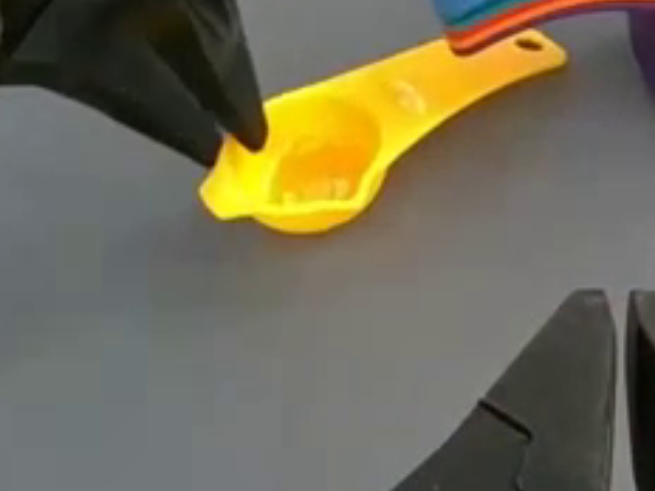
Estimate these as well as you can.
Estimate how far from the lens the yellow cup at (323,162) is. (Unit: metres) Answer in JSON.
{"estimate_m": 0.291}
The point at (317,153) or the point at (306,467), farther from camera? Answer in JSON.
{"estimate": "point at (317,153)"}
Now determine: the point at (4,325) or the point at (331,447), which is farther from the camera? Answer in JSON.
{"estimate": "point at (4,325)"}
How far is the point at (1,272) from me, looking through this camera (metres)? Answer in JSON.
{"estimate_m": 0.320}
Is the point at (165,4) nearer to the camera than the point at (532,433), or the other way round? Answer in JSON.
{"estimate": "point at (532,433)"}
